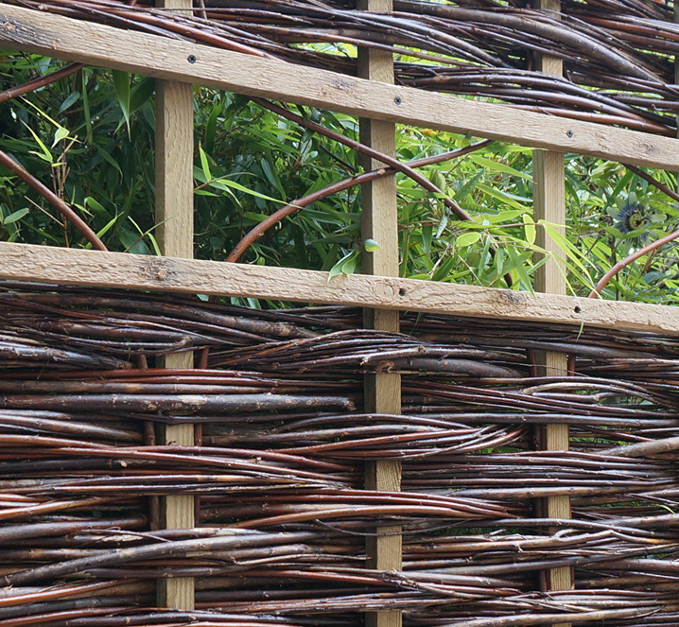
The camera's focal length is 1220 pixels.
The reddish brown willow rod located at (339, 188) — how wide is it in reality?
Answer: 0.01 meters
